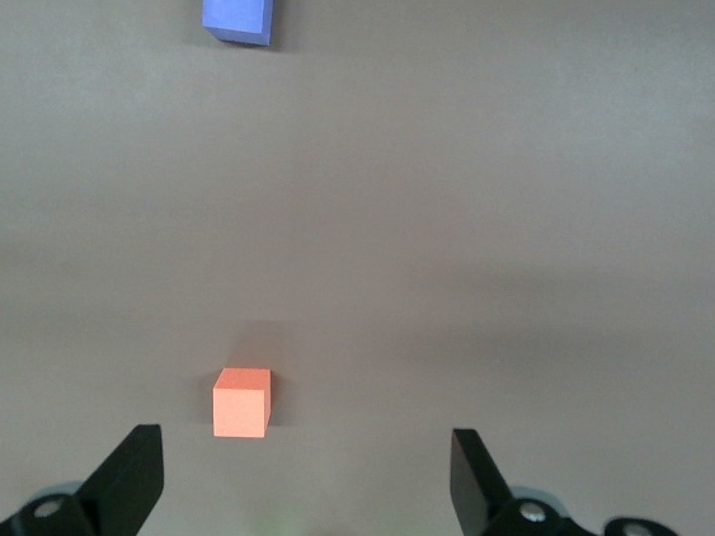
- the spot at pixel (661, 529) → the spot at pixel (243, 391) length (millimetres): 528
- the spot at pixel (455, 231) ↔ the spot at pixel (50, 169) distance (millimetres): 485
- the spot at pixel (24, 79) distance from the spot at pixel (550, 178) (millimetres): 617
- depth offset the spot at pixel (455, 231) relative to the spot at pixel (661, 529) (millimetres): 502
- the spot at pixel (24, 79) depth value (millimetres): 533
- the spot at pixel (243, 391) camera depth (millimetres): 580
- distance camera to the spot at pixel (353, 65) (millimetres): 549
